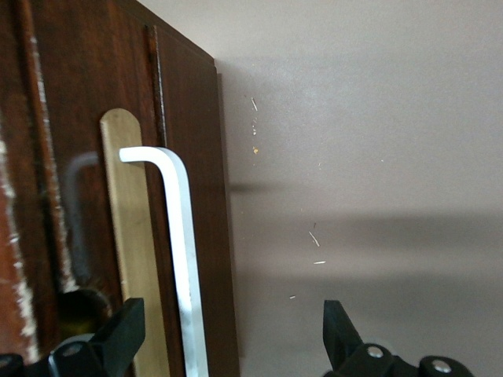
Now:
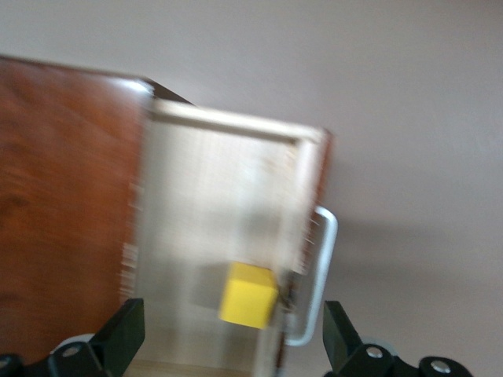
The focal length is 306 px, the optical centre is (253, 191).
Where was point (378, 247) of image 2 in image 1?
out of view
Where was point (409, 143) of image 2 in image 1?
out of view
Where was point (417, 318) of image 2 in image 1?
out of view
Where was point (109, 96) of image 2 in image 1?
out of view
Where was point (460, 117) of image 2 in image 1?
out of view
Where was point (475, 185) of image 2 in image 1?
out of view
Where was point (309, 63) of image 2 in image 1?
out of view
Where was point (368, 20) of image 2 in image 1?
out of view
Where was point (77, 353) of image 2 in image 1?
on the gripper
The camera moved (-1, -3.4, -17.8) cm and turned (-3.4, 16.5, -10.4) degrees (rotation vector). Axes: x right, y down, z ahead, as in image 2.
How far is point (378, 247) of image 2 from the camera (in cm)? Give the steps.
Match in image 1: out of view, so can't triangulate
Depth by eye ≈ 47.8 cm
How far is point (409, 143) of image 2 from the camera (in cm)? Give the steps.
Match in image 1: out of view, so can't triangulate
Depth by eye ≈ 45.1 cm
